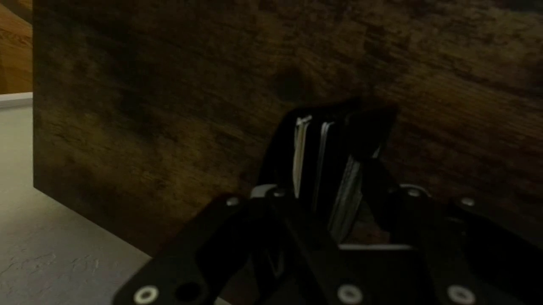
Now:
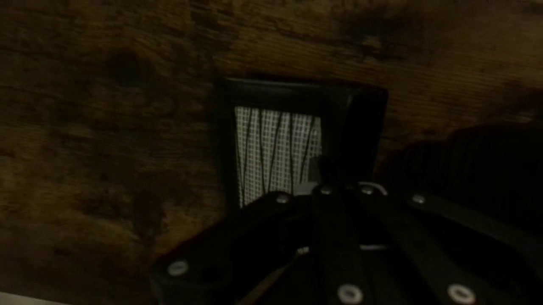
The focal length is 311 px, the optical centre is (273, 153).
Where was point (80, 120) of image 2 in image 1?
[236, 121]
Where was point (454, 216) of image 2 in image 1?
on the gripper
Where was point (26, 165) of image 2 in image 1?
[182, 150]
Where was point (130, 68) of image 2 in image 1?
[292, 84]
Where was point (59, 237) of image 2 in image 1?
[191, 216]
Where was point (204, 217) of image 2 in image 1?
hidden
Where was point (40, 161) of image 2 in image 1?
[194, 149]
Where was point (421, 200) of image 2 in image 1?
on the gripper
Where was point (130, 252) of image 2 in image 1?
hidden
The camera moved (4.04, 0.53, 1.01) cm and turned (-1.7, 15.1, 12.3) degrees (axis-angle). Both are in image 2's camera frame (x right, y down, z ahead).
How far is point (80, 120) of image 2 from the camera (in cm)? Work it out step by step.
In image 1: (236, 121)
Lens distortion: small
Without the rotation = (236, 121) rotated by (1.7, -15.1, -12.3) degrees = (141, 128)
Disparity in x = 141 - 80 = 61 px
Pixels from centre = 141 - 273 = -132 px
Depth = (focal length * move right - pixels from centre * move ahead) / disparity = (311 * 4.04 - (-132) * 1.01) / 61 = (1256.44 - (-133.32)) / 61 = 1389.76 / 61 = 22.8 cm
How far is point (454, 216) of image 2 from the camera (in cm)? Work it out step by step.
In image 1: it moves with the camera, so can't triangulate
Estimated depth: about 10.9 cm
